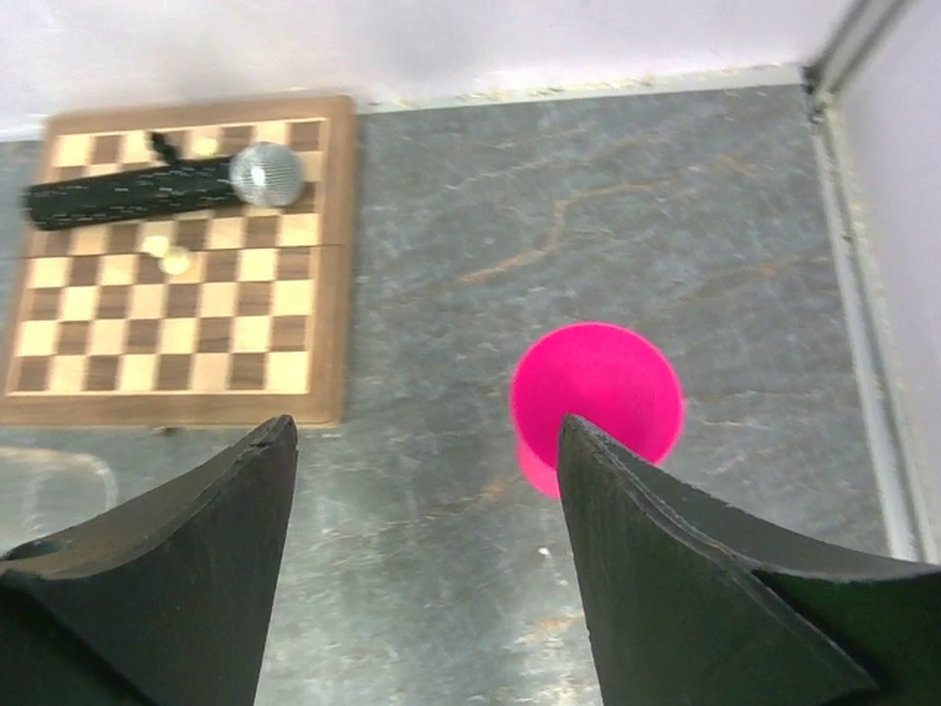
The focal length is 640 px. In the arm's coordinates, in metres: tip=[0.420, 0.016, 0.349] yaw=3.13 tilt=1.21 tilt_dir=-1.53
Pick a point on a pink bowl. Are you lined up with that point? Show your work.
Pink bowl: at (596, 374)
Where the gripper would land if lowered vertically: (489, 521)
Error right in the picture ~ 0.066 m
Error up in the picture ~ 0.068 m
Picture right, in the arm's axes = (cos(yaw), sin(yaw)) = (cos(3.13), sin(3.13)) = (-1.000, 0.012)
Picture up, in the arm's axes = (-sin(yaw), cos(yaw)) = (-0.012, -1.000)
Move = error right * picture right + error up * picture up = 0.066 * (-1.000, 0.012) + 0.068 * (-0.012, -1.000) = (-0.067, -0.067) m
Target = tip + move = (0.420, 0.016) + (-0.067, -0.067) = (0.353, -0.051) m
Length of the move = sqrt((-0.067)**2 + (-0.067)**2) = 0.095 m
Lined up (within 0.02 m)? 0.095 >= 0.02, so no
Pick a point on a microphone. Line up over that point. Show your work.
Microphone: at (253, 177)
Where the gripper would land if lowered vertically: (489, 521)
Error right in the picture ~ -0.168 m
Error up in the picture ~ 0.249 m
Picture right, in the arm's axes = (cos(yaw), sin(yaw)) = (cos(3.13), sin(3.13)) = (-1.000, 0.012)
Picture up, in the arm's axes = (-sin(yaw), cos(yaw)) = (-0.012, -1.000)
Move = error right * picture right + error up * picture up = -0.168 * (-1.000, 0.012) + 0.249 * (-0.012, -1.000) = (0.165, -0.251) m
Target = tip + move = (0.420, 0.016) + (0.165, -0.251) = (0.585, -0.235) m
Length of the move = sqrt(0.165**2 + (-0.251)**2) = 0.300 m
Already lined up (within 0.02 m)? 0.300 >= 0.02, so no
